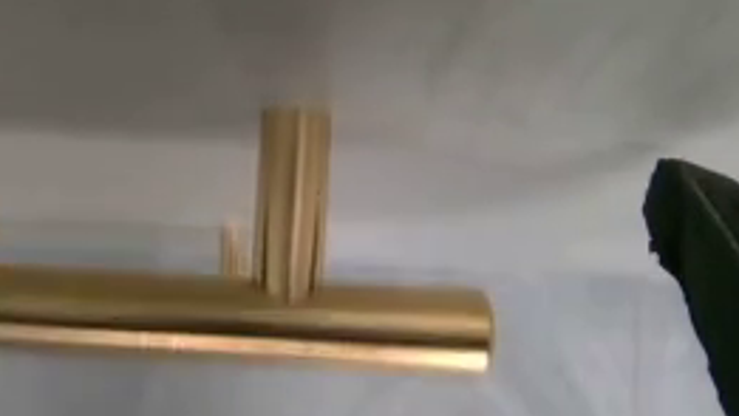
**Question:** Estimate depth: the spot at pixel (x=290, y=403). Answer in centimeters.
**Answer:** Its depth is about 49.2 centimeters.

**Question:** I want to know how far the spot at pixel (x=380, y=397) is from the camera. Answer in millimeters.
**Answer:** Estimated at 501 millimeters.

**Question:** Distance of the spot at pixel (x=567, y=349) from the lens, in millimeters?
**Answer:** That's 519 millimeters.

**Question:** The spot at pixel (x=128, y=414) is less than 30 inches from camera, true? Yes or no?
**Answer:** yes

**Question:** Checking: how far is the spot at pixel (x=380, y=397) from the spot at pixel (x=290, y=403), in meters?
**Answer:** About 0.049 meters, straight-line.

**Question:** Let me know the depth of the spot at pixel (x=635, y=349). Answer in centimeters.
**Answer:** Close to 52.6 centimeters.

